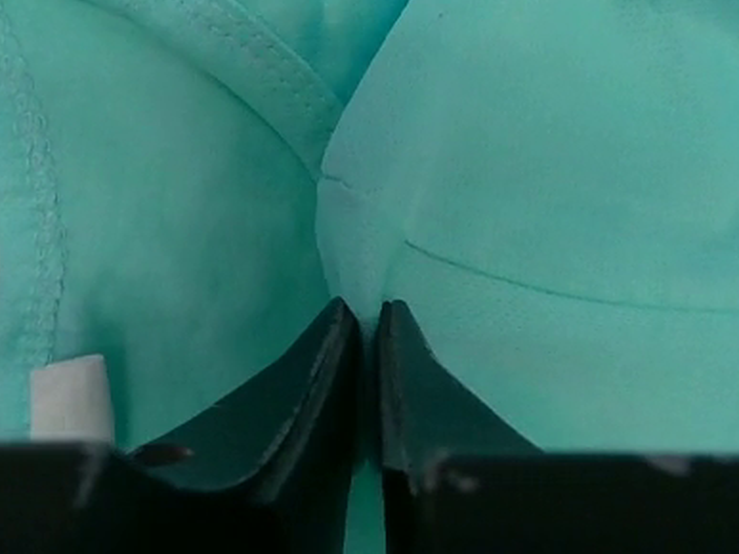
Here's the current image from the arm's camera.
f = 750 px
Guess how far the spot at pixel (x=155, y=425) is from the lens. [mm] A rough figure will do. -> 158 millimeters, roughly.
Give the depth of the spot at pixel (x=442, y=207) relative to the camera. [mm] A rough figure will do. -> Close to 163 millimeters.
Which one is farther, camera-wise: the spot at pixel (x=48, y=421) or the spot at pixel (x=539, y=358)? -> The spot at pixel (x=539, y=358) lies farther out.
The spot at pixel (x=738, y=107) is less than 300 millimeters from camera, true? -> yep
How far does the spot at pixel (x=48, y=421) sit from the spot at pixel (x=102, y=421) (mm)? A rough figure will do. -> 10 millimeters or so.
